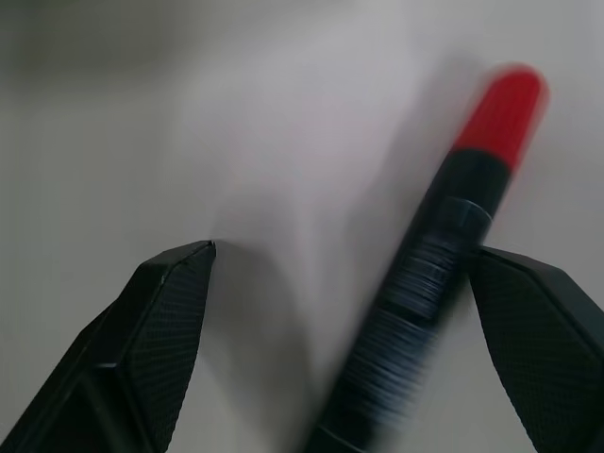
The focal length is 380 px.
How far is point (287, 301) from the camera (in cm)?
9.8
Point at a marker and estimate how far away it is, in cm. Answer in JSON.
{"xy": [454, 245], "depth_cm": 9.0}
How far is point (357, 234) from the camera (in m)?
0.102
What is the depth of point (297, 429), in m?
0.093
